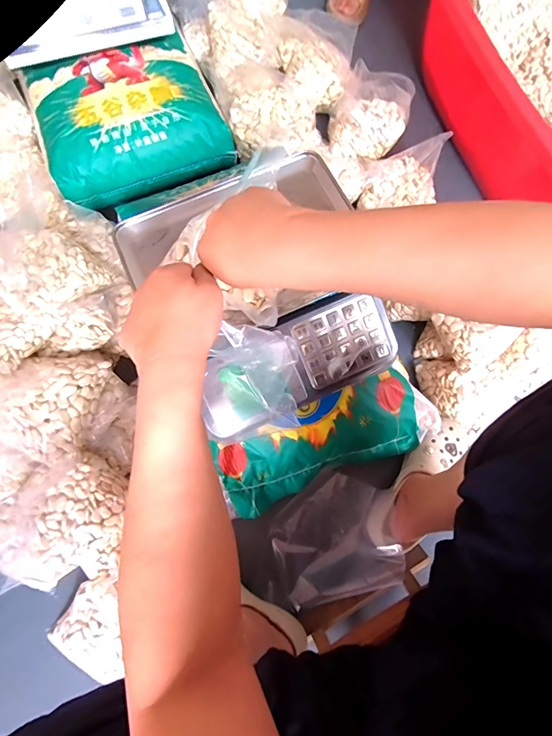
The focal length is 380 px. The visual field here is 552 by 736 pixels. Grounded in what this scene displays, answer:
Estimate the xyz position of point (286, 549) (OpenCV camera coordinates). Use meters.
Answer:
(0.019, 0.332, 0.689)

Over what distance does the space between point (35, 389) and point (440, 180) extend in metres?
0.96

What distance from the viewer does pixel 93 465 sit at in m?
0.61

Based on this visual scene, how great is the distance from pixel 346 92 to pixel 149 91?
41.1 centimetres

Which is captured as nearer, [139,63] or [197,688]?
[197,688]

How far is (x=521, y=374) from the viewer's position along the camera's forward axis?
0.66 metres

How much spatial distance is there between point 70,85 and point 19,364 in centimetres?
58.3

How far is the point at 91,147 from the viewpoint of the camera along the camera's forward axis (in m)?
0.74

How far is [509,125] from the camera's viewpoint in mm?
675

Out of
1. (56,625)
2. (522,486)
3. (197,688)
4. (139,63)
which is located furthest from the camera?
(139,63)

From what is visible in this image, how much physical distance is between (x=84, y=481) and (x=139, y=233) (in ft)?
1.30

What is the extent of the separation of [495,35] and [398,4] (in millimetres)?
322

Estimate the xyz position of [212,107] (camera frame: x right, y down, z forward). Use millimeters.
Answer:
(-132, -542, 781)

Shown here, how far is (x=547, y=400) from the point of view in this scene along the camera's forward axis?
0.32 m

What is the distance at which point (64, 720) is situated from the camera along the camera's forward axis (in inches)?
10.68

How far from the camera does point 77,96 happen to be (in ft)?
2.40

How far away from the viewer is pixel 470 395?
2.329 ft

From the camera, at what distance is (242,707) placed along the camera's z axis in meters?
0.21

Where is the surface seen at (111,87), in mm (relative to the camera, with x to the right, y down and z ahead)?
(-321, -549, 736)

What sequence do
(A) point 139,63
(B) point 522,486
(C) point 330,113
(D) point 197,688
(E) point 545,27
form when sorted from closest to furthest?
(D) point 197,688, (B) point 522,486, (A) point 139,63, (C) point 330,113, (E) point 545,27

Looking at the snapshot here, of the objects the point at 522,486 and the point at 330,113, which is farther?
the point at 330,113

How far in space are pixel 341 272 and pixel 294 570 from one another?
596 mm

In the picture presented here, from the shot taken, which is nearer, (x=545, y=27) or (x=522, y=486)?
(x=522, y=486)
